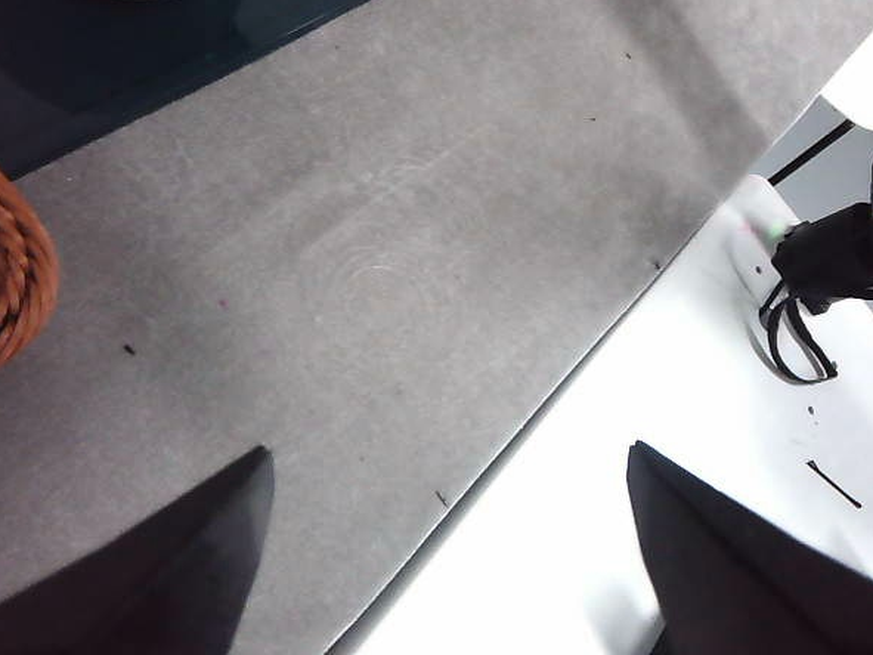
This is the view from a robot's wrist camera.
- Along the approach direction, how far is the wicker basket at <14, 262> past the fingertips?
[A] 14.1 in [B] 7.6 in [C] 4.1 in
- [C]
- Looking at the image, does the wicker basket at <14, 262> sit to the right of the end effector?
[A] Yes [B] No
- [B]
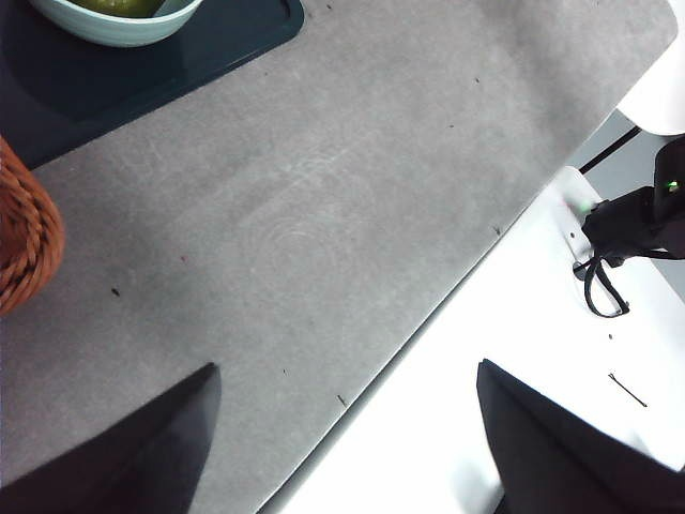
- Along the approach direction, how far is the wicker basket at <32, 229> past the fingertips?
[A] 2.0 in [B] 8.4 in [C] 4.1 in
- [C]
- Looking at the image, does the wicker basket at <32, 229> sit to the right of the end effector?
[A] No [B] Yes
- [A]
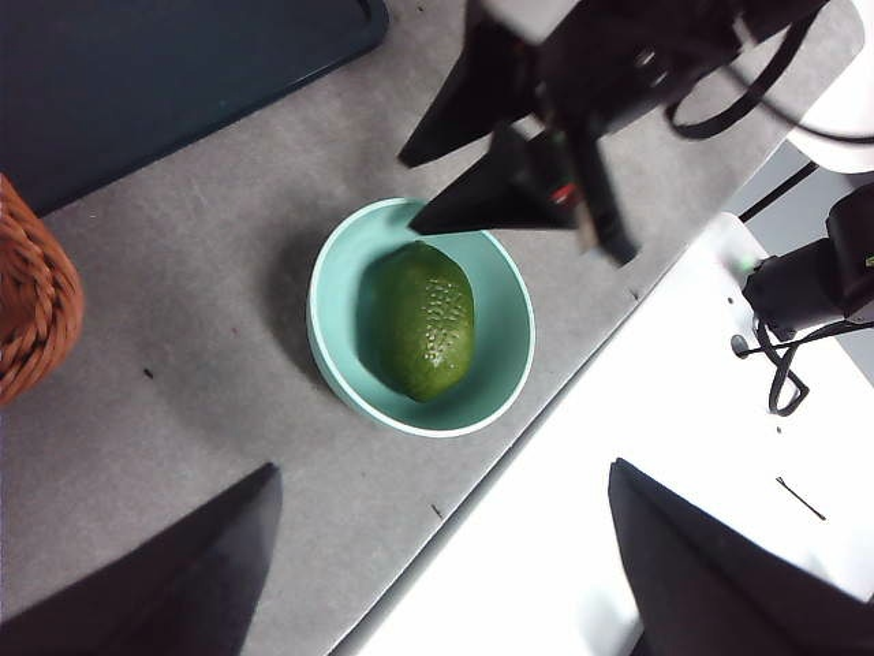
- Along the approach direction, how far is the wicker basket at <41, 287> past the fingertips?
[A] 2.3 in [B] 4.2 in [C] 7.5 in [D] 13.7 in
- [B]
- Looking at the image, does the wicker basket at <41, 287> sit to the right of the end effector?
[A] No [B] Yes
- [A]
